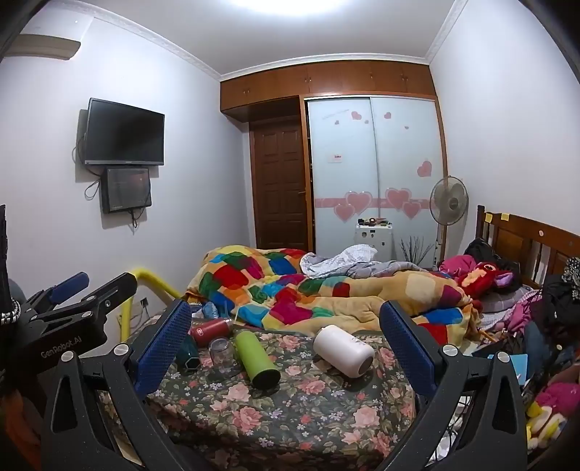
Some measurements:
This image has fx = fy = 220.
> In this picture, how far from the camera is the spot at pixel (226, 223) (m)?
2.72 meters
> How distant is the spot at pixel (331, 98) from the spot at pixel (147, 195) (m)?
2.06 meters
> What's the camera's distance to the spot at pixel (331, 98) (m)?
2.06 meters
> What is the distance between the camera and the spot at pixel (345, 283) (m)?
0.99 meters
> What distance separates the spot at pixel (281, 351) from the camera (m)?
0.54 meters
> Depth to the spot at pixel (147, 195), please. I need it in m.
1.40 meters
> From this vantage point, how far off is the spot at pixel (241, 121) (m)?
2.90 meters
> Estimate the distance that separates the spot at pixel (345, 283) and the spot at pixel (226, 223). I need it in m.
2.03 meters
